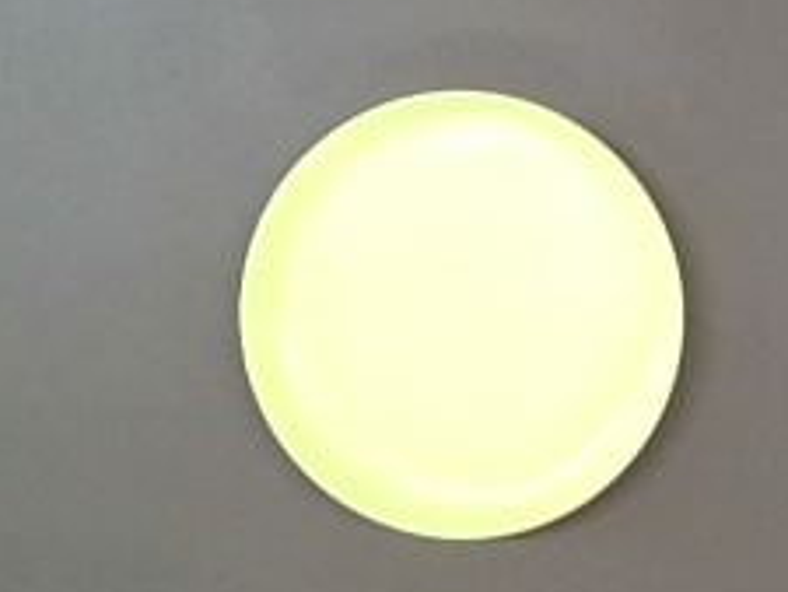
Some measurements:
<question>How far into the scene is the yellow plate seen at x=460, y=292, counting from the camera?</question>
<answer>approx. 0.575 m</answer>
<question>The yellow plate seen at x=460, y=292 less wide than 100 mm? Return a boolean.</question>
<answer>false</answer>
